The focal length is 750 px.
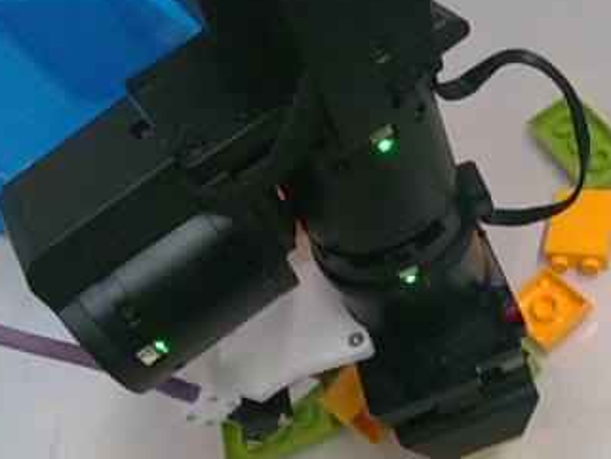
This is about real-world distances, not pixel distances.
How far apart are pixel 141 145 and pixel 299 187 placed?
0.147 ft

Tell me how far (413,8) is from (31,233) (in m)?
0.109

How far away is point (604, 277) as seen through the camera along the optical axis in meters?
0.361

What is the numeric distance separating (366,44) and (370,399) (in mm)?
145

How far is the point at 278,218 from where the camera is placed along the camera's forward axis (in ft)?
0.720

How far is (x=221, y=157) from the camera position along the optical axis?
193 millimetres

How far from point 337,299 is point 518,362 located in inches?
2.84

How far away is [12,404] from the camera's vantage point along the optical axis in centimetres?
52.1

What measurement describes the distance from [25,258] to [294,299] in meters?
0.117

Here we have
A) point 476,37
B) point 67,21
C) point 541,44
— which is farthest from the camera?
point 67,21

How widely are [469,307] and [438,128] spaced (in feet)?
0.260

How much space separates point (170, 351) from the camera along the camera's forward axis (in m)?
0.213

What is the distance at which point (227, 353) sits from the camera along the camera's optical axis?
29.0 cm

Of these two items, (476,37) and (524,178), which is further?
(476,37)

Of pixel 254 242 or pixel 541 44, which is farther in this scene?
pixel 541 44

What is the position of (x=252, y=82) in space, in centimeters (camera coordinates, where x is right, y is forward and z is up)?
(-1.3, 20.2, 3.8)

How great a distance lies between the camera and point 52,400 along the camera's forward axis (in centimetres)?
50.5

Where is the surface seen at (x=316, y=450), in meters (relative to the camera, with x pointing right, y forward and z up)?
(0.006, 0.389, -0.116)

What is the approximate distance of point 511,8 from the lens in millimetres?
491

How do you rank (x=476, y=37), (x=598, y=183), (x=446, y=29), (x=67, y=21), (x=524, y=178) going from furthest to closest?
(x=67, y=21), (x=476, y=37), (x=524, y=178), (x=598, y=183), (x=446, y=29)

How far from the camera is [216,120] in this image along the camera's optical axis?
0.652 ft

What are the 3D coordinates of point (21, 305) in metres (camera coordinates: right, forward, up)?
(-0.205, 0.571, -0.057)

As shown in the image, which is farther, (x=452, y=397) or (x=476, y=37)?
(x=476, y=37)
